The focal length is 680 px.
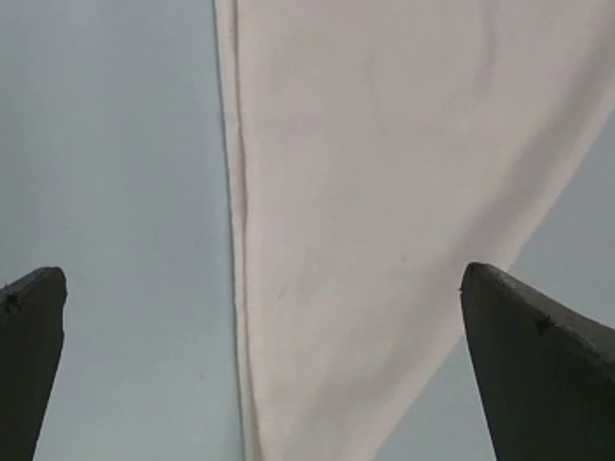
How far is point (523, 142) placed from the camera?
0.40 metres

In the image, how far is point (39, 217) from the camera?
0.31m

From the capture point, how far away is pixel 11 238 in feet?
1.00

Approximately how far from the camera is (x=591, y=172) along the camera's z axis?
1.380ft

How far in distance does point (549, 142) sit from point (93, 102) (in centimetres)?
26.2

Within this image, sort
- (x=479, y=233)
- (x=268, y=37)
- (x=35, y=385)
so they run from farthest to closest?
(x=479, y=233), (x=268, y=37), (x=35, y=385)

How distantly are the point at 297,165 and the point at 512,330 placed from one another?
0.795 feet

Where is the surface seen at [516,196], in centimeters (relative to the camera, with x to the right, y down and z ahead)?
(12.0, -2.0, 40.0)

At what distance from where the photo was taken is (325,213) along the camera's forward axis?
360 mm

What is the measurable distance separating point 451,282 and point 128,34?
21.6 cm

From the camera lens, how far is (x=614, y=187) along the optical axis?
1.396 feet

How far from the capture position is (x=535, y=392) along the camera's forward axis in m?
0.11

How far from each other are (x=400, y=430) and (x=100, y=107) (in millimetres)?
226

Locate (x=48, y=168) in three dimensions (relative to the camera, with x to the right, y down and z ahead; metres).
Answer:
(-0.122, -0.029, 0.312)

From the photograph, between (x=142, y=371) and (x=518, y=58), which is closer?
(x=142, y=371)

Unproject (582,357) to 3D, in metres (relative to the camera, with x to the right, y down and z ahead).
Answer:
(0.038, 0.017, 0.096)

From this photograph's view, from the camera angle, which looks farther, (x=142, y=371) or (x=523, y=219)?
(x=523, y=219)

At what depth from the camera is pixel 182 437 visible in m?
0.33

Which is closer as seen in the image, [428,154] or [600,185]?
[428,154]

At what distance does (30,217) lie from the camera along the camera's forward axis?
30.9 centimetres

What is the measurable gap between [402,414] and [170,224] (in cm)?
15.8

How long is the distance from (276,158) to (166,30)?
0.279 ft

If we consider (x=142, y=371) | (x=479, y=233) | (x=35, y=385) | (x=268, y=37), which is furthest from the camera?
(x=479, y=233)
